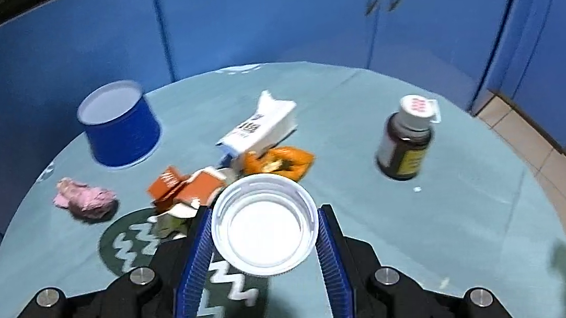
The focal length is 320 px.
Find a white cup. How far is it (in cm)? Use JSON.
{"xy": [264, 225], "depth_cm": 12.4}
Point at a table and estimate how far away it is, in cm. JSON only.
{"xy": [449, 249], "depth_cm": 21.9}
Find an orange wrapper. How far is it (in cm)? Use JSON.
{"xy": [279, 161], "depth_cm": 27.8}
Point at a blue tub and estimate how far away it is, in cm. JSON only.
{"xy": [119, 124], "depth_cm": 27.0}
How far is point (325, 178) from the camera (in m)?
0.279
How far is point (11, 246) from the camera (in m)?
0.225
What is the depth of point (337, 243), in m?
0.093
